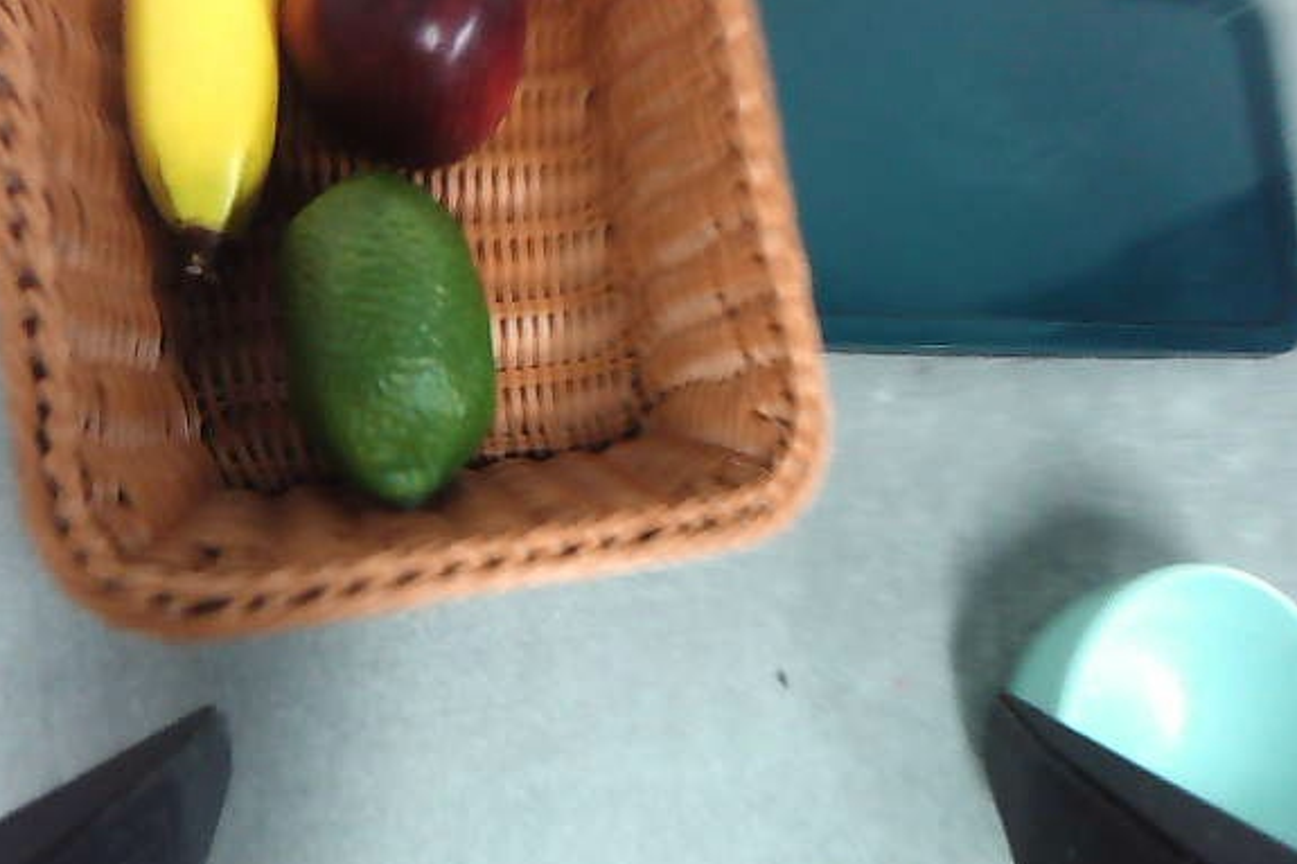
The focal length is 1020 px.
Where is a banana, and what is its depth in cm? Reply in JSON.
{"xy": [204, 66], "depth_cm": 25.8}
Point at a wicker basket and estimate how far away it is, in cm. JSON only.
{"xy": [759, 373], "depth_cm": 28.7}
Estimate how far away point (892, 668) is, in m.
0.35
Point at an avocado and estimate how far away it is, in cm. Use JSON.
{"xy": [389, 337], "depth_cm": 24.8}
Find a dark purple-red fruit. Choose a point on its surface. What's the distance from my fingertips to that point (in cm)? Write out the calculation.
Where the fingertips would meet: pixel (620, 729), depth ~ 12.3 cm
Dark purple-red fruit: pixel (404, 43), depth ~ 25.5 cm
Forward = object depth - fingertip depth = 25.5 - 12.3 = 13.2 cm
Right of the fingertips ~ -5.2 cm
Down from the fingertips ~ -13.9 cm
Total distance = sqrt(forward**2 + right**2 + down**2) = sqrt(13.2**2 + (-5.2)**2 + (-13.9)**2) = 19.9 cm
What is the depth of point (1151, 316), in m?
0.40
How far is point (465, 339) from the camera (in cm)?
25.8
